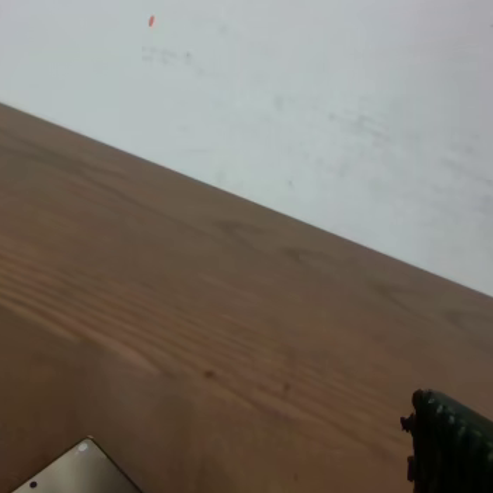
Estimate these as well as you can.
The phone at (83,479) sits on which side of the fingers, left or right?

left

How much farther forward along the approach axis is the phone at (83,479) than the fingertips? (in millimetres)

93 mm

